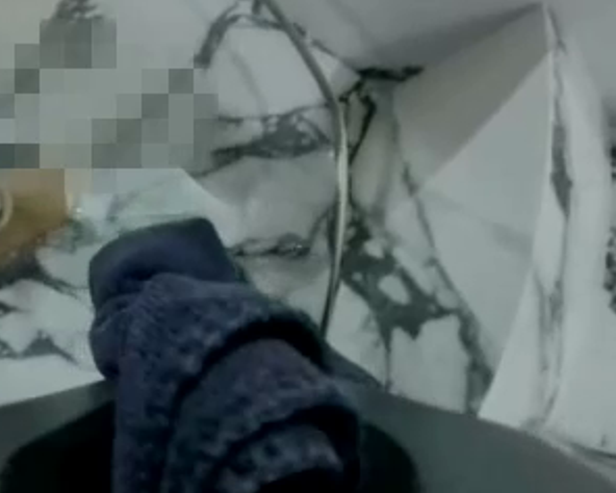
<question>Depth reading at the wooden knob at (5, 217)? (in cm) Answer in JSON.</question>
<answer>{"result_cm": 10.8}</answer>
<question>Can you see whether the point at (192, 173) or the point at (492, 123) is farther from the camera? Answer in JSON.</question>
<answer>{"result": "point at (192, 173)"}</answer>
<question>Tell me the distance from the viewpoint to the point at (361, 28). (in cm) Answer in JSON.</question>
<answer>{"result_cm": 18.4}</answer>
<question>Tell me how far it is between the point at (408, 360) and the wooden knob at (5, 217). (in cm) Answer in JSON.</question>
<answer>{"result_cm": 18.7}</answer>
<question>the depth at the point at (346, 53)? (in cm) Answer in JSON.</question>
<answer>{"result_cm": 20.8}</answer>
